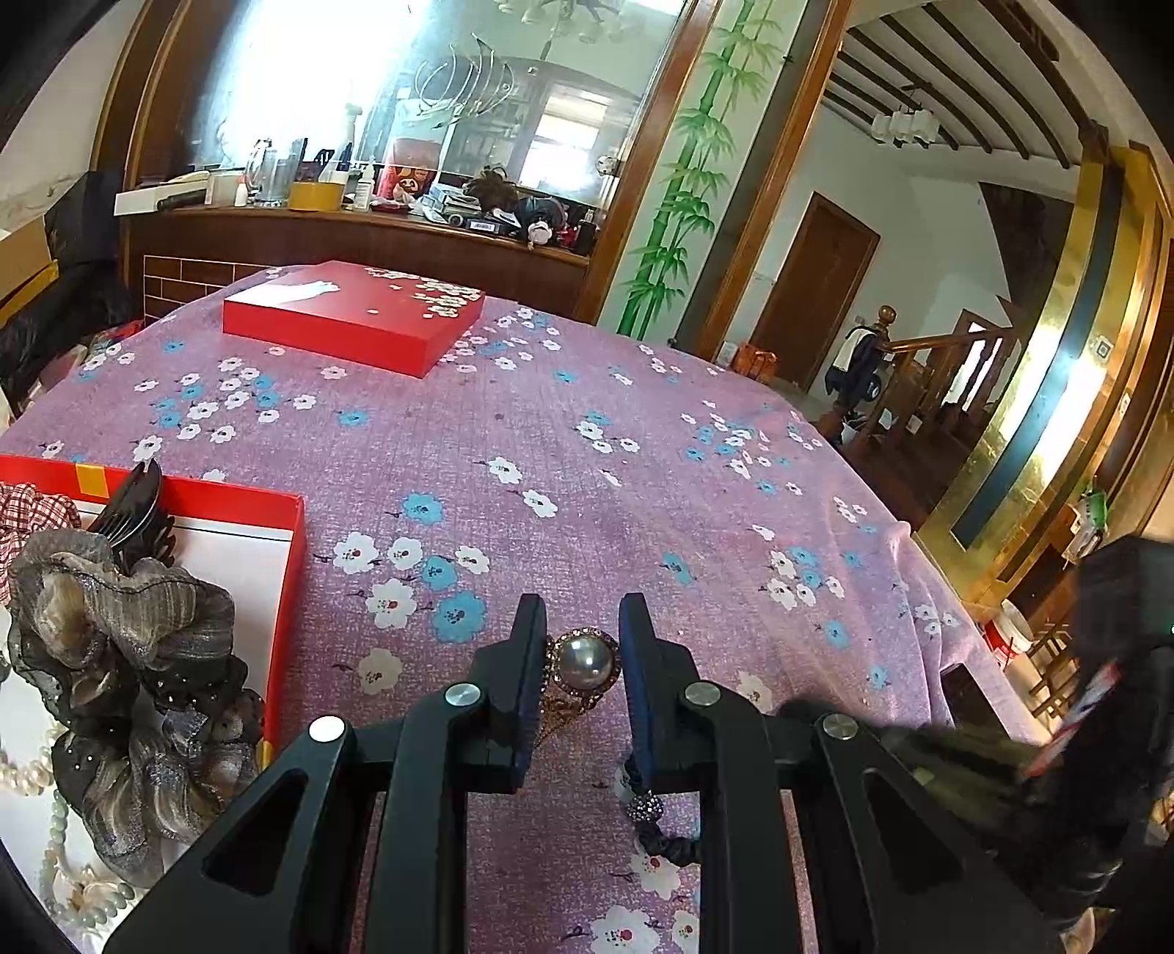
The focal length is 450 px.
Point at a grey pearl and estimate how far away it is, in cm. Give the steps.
Position in the image: (585, 657)
Endpoints: (558, 662), (614, 662)
Apparent size = 614 - 558 = 56 px
Physical size ≈ 1.4 cm
Distance from the camera = focal length * physical size / apparent size = 450 * 1.4 / 56 = 11.2 cm
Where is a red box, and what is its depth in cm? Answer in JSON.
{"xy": [340, 310], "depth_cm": 35.0}
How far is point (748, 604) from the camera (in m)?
0.26
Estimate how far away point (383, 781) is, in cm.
6.2
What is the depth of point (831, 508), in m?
0.43
